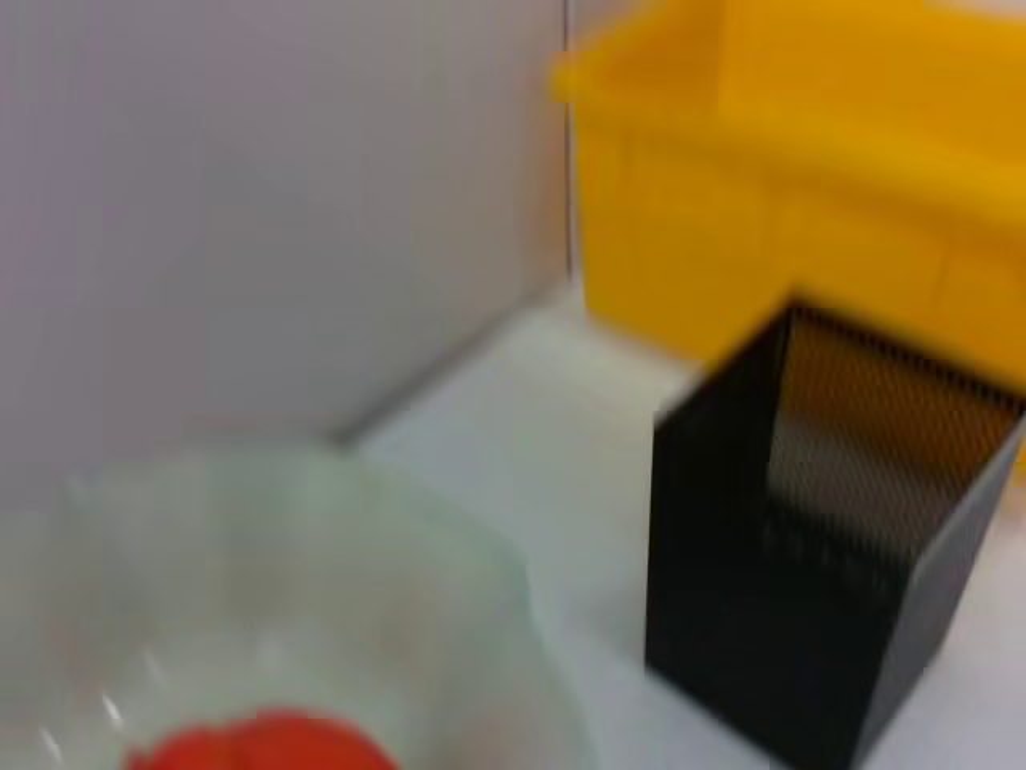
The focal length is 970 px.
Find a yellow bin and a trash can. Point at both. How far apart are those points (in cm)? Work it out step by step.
Yellow bin: at (824, 148), depth ~ 34.1 cm
Trash can: at (831, 472), depth ~ 31.8 cm
Difference in the image plane ~ 11.1 cm
Depth difference = 34.1 - 31.8 = 2.3 cm
Total distance = sqrt(difference in the image plane**2 + depth difference**2) = sqrt(11.1**2 + 2.3**2) = 11.3 cm
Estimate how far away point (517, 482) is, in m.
0.390
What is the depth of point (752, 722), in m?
0.298
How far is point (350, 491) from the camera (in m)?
0.323
